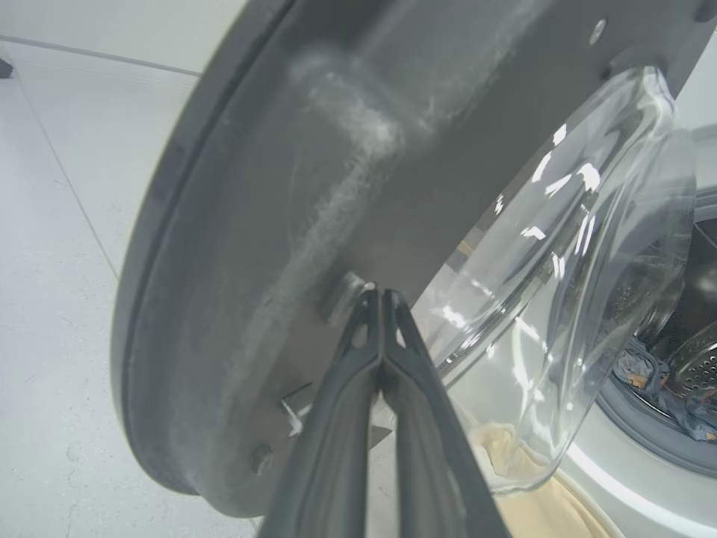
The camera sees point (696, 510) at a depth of 16 in.
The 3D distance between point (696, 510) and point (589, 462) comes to 5 in.
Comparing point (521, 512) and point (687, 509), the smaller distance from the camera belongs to point (687, 509).
